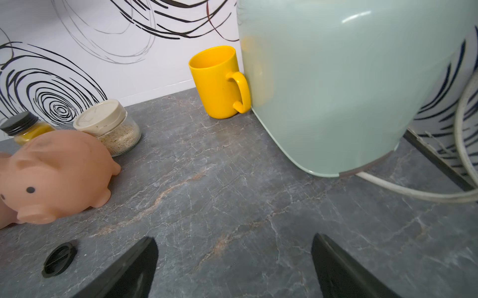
The off-center distance of the peach-tan piggy bank @ 55,176 from the gripper centerline is 21.2 cm left.
